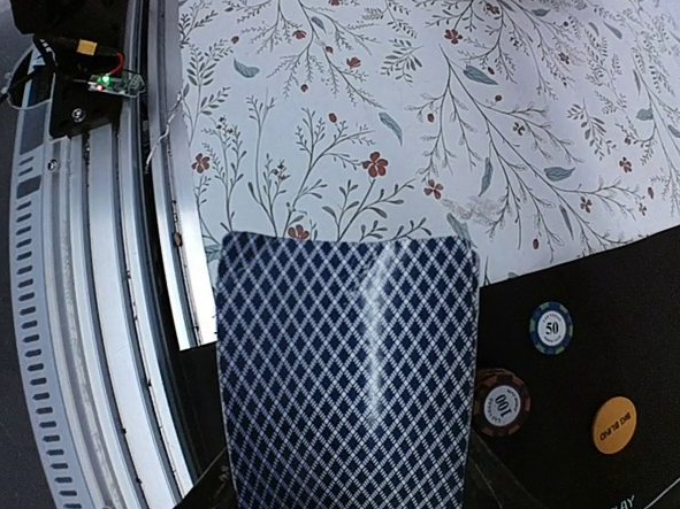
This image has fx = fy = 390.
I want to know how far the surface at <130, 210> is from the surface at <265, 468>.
25.0cm
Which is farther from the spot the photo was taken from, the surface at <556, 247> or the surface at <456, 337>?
the surface at <556, 247>
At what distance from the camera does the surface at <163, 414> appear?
23.3cm
